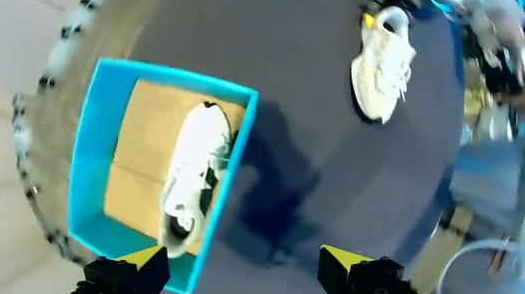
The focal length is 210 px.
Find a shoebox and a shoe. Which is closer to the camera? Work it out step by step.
Shoebox: at (138, 103), depth ≈ 42.1 cm
Shoe: at (202, 146), depth ≈ 35.5 cm
Compare the depths: 35.5 < 42.1
Closer to the camera: shoe
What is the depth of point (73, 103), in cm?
119.7
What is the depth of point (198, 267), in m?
0.326
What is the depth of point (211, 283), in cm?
48.1
